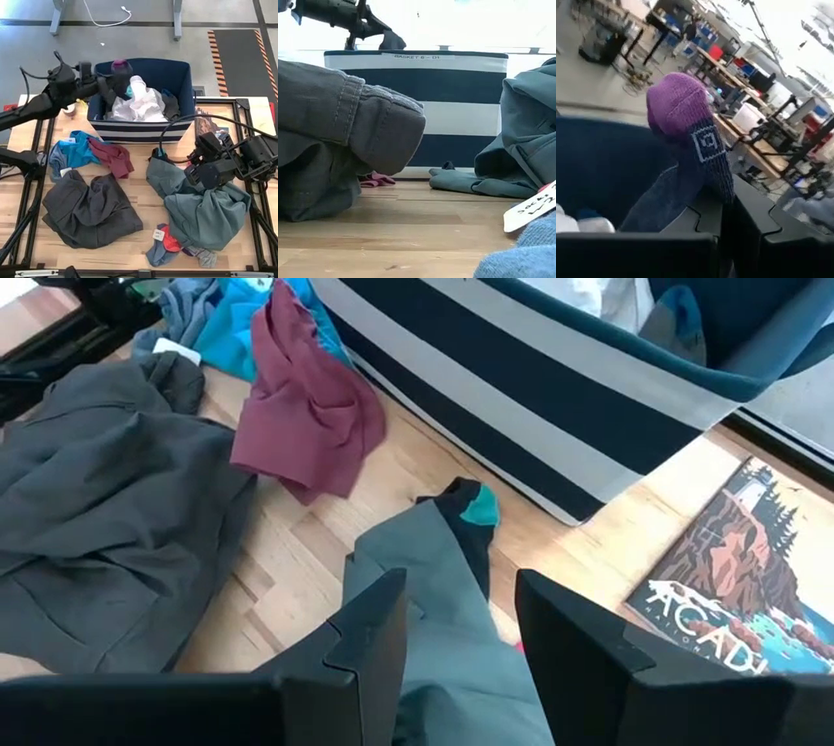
the picture book near (730, 590) sideways correction:
Right by 27.0 cm.
fingers-to-picture book near (730, 590) vertical offset, tool frame:
Down by 14.6 cm.
